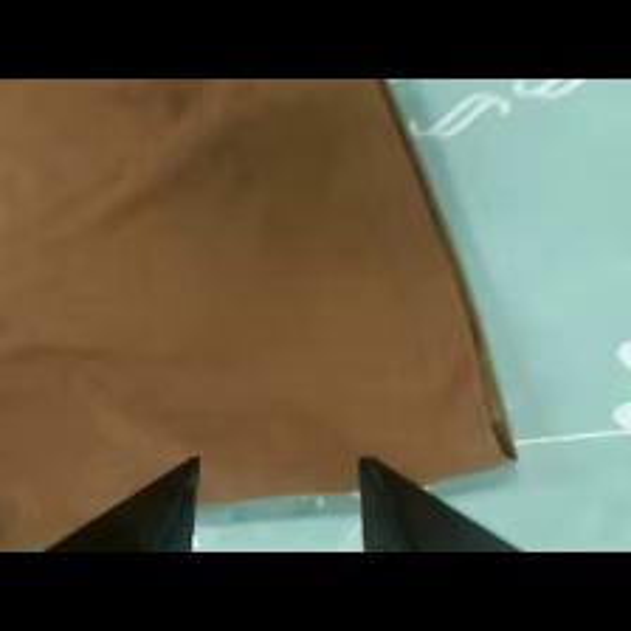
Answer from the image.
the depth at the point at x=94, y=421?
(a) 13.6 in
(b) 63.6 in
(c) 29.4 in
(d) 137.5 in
a
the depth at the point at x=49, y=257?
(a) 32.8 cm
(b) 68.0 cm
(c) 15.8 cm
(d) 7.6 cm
a
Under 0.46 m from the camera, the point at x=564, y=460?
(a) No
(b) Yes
b
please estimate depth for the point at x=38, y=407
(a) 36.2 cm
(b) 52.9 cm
a
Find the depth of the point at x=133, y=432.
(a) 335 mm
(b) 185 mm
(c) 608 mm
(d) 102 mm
a
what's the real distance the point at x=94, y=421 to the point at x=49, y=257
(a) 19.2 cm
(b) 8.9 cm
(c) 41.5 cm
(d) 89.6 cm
b
